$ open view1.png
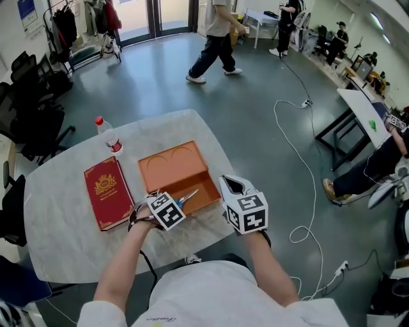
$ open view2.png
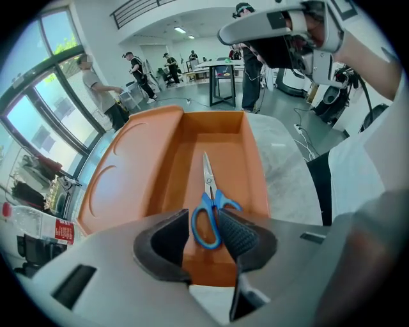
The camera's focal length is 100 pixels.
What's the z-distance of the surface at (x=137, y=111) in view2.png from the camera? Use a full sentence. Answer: The picture puts the surface at (x=137, y=111) in view2.png at a depth of 7.3 feet.
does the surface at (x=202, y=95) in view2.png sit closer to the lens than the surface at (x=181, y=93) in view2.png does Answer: Yes.
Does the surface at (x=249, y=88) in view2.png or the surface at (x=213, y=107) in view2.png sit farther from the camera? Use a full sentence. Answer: Of the surface at (x=249, y=88) in view2.png and the surface at (x=213, y=107) in view2.png, the more distant from the viewpoint is the surface at (x=213, y=107) in view2.png.
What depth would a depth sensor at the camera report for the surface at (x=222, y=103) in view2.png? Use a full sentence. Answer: The surface at (x=222, y=103) in view2.png appears at a camera distance of 5.6 feet.
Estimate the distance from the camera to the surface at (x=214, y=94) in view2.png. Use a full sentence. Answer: Seen from the camera, the surface at (x=214, y=94) in view2.png lies at a depth of 5.9 feet.
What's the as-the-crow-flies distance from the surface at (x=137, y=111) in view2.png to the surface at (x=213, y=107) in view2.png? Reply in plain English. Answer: Straight-line distance, the surface at (x=137, y=111) in view2.png to the surface at (x=213, y=107) in view2.png: 7.1 feet.
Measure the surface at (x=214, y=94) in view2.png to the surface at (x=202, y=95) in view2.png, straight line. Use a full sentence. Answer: The surface at (x=214, y=94) in view2.png and the surface at (x=202, y=95) in view2.png sit about 1.4 feet from each other.
